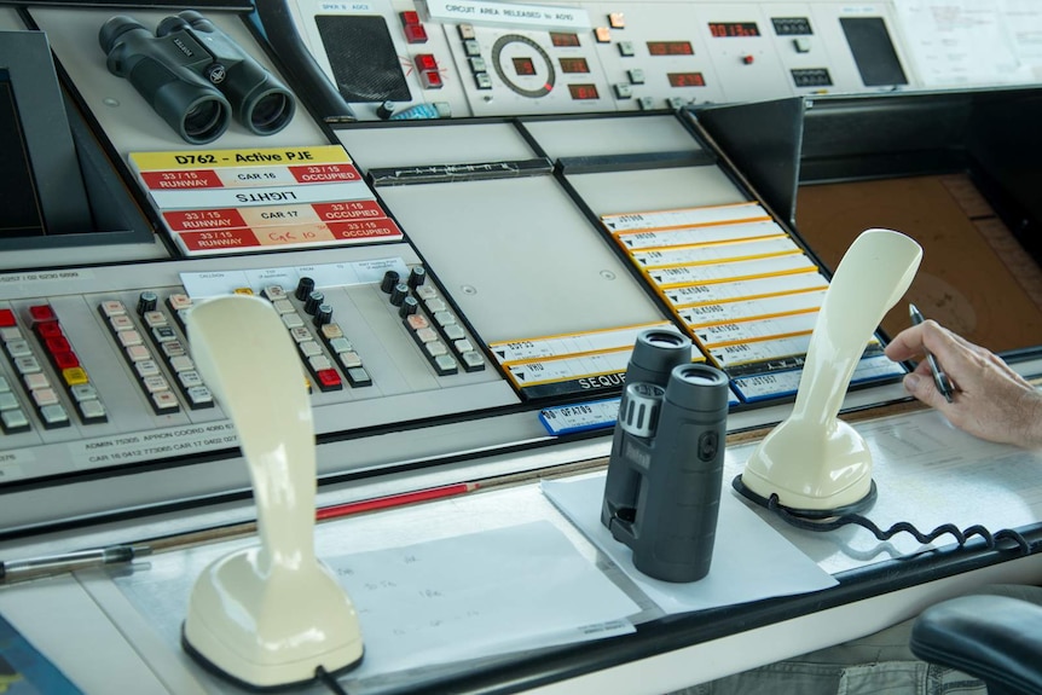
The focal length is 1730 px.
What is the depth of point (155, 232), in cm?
120.8
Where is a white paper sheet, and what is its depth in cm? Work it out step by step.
Pixel: (731, 554)
Edges: (543, 491), (833, 585)
Size in pixels = √((833 − 543)² + (585 − 491)²) = 305 px
True size ≈ 18.8 cm
Depth = focal length × true size ÷ size in pixels = 1730 × 18.8 ÷ 305 = 106.6 cm
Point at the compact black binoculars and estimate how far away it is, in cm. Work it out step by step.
Pixel: (669, 459)
Edges: (666, 580), (671, 331)
Size in pixels = √((671 − 666)² + (580 − 331)²) = 249 px
True size ≈ 14.7 cm
Depth = focal length × true size ÷ size in pixels = 1730 × 14.7 ÷ 249 = 102.1 cm
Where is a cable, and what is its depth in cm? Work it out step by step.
Pixel: (901, 527)
Edges: (768, 508), (1029, 544)
Size in pixels = √((1029 − 768)² + (544 − 508)²) = 263 px
True size ≈ 16.9 cm
Depth = focal length × true size ÷ size in pixels = 1730 × 16.9 ÷ 263 = 111.2 cm
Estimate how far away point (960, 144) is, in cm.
171.2
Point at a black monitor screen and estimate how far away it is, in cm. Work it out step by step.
Pixel: (363, 58)
Edges: (330, 15), (394, 100)
Size in pixels = √((394 − 330)² + (100 − 15)²) = 106 px
True size ≈ 8.7 cm
Depth = focal length × true size ÷ size in pixels = 1730 × 8.7 ÷ 106 = 142.0 cm
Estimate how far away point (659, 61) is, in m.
1.559
